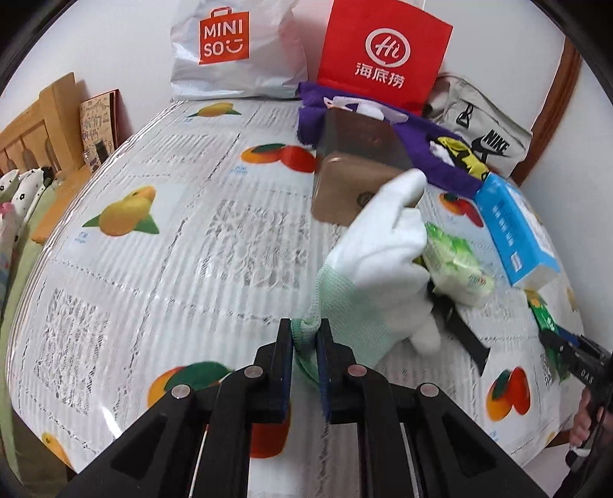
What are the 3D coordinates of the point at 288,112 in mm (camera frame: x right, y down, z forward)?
(-23, -248, 322)

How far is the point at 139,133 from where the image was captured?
244 mm

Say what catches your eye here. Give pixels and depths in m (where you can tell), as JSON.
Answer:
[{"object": "light green tissue pack", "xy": [455, 263], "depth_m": 0.143}, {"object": "fruit-print tablecloth", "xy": [191, 238], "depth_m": 0.163}, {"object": "white glove", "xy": [378, 276], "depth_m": 0.135}, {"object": "brown box", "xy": [356, 168], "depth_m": 0.151}, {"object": "red bag", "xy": [384, 54]}, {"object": "purple towel", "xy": [433, 141], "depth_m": 0.343}]

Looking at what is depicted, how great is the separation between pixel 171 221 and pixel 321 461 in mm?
201

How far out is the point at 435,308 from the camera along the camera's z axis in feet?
0.536

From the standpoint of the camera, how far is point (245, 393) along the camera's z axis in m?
0.065

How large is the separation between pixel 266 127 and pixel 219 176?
0.413 ft

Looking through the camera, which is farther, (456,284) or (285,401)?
(456,284)

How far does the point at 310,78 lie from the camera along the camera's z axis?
0.368 meters

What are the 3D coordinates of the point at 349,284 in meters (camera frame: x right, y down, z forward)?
(0.028, 0.011, 0.140)

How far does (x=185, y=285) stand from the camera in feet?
0.469

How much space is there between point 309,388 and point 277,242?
0.344ft

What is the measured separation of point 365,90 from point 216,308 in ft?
1.505

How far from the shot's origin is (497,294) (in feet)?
0.624

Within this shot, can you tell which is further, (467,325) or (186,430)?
(467,325)

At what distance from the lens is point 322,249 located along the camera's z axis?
17.9 cm

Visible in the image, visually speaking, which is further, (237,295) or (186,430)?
(237,295)

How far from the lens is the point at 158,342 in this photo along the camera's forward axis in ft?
0.391
